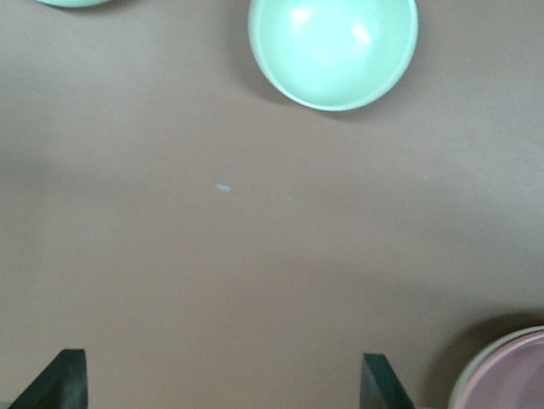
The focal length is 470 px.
Which way is the green bowl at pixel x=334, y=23 from the hand, and how far along each of the hand's axes? Answer in a sentence.
Head 8.3 centimetres to the right, 20.0 centimetres up and 27.2 centimetres forward.
